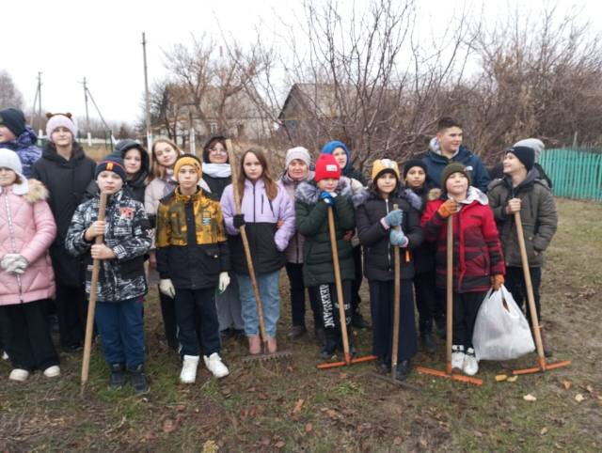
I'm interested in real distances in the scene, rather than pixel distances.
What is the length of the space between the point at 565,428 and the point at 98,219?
379 centimetres

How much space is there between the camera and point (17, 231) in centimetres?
343

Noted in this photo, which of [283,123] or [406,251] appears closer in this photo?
[406,251]

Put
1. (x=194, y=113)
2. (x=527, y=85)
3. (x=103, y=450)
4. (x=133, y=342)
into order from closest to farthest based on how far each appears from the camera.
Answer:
1. (x=103, y=450)
2. (x=133, y=342)
3. (x=527, y=85)
4. (x=194, y=113)

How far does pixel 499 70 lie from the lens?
8.45m

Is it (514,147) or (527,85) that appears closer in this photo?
(514,147)

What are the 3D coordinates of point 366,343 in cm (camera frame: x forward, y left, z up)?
(429, -68, -122)

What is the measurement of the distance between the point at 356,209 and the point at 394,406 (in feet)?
5.38

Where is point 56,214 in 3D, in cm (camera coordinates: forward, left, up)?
(378, 224, 11)

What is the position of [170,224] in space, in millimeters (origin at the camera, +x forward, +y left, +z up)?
(3471, 1095, 20)

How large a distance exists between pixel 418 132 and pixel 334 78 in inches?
47.8

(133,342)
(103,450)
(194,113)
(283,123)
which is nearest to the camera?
(103,450)

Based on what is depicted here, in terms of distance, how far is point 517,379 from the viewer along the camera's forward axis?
11.7ft

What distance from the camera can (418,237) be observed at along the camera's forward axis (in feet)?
11.5

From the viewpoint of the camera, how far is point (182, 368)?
3818mm

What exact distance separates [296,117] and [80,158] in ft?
8.38

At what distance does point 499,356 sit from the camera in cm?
357

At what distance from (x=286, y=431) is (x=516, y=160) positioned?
2.99 metres

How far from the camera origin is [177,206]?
3.46 m

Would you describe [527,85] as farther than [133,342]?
Yes

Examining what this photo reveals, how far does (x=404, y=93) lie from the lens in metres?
4.84

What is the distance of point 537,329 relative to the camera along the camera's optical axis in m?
3.68

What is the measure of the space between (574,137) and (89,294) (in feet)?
59.6
